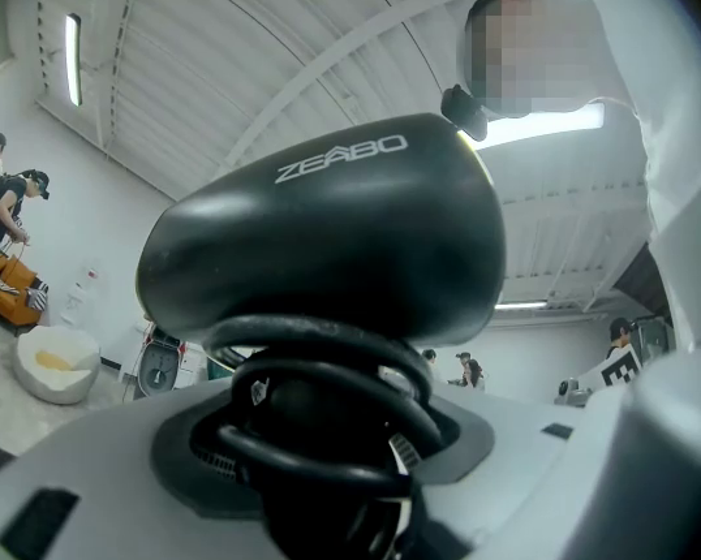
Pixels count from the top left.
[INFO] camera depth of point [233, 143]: 60.9 inches
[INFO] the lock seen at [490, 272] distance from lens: not in the image
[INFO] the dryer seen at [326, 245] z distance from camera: 2.8 inches
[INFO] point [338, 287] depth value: 2.8 inches
